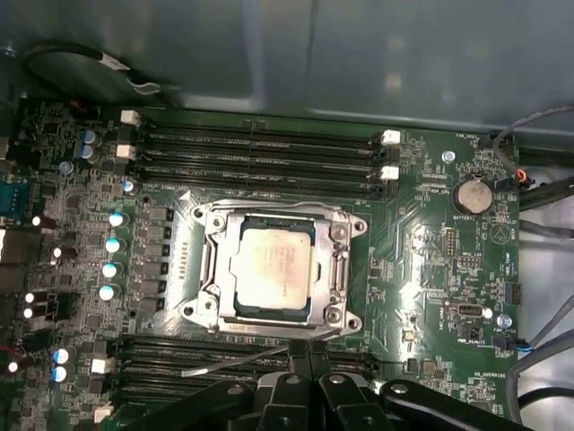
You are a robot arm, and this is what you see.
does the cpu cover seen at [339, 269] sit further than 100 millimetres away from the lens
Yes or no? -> Yes
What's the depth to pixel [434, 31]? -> 132 millimetres
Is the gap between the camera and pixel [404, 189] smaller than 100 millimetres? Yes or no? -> No
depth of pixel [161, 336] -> 200 millimetres
